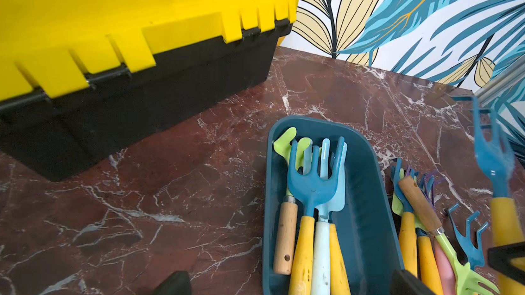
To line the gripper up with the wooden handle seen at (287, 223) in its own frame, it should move 0.3 cm left and 10.1 cm down.
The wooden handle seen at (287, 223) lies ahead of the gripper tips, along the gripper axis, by 14.2 cm.
